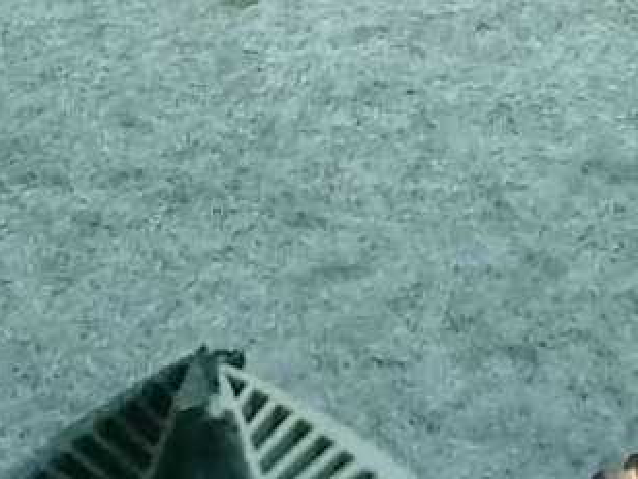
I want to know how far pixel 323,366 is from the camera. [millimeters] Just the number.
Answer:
208
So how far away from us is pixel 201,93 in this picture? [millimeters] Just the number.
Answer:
251
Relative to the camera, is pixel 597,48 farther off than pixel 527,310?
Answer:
Yes.
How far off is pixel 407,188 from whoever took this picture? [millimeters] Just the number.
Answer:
232
